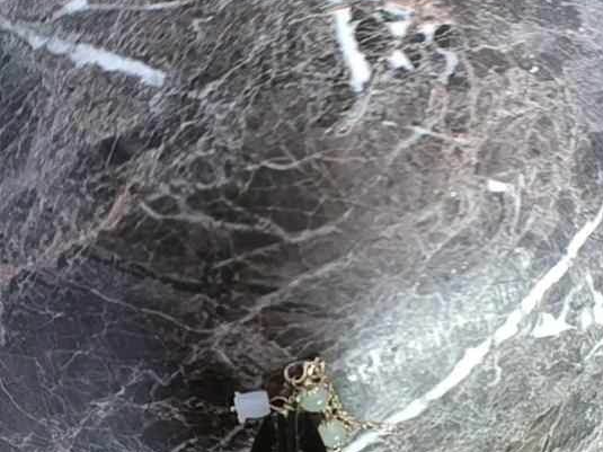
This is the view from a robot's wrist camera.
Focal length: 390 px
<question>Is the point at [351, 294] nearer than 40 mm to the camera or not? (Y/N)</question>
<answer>N</answer>
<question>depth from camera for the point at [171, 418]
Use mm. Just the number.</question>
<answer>100</answer>
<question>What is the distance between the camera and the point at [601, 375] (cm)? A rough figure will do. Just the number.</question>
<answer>12</answer>
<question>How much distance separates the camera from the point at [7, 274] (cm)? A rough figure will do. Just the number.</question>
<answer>9</answer>
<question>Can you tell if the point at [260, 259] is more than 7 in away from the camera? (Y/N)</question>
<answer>N</answer>
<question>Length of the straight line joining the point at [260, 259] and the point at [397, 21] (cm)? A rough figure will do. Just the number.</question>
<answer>8</answer>
